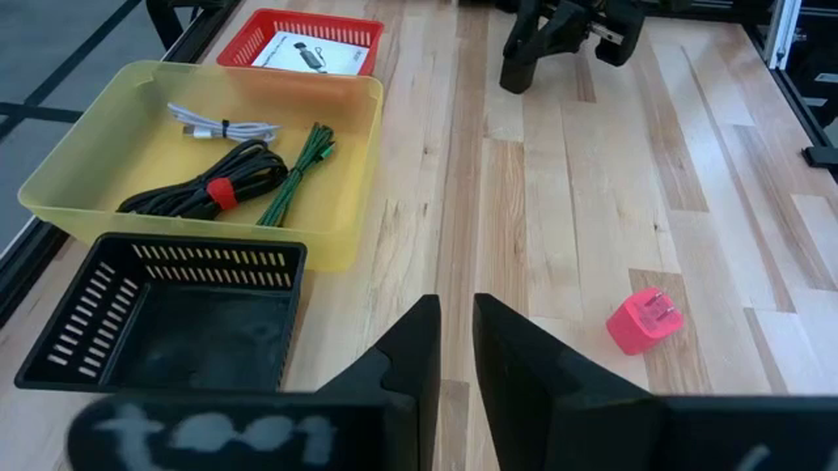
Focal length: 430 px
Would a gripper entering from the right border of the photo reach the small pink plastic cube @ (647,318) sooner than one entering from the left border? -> Yes
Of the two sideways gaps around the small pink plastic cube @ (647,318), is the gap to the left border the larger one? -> Yes
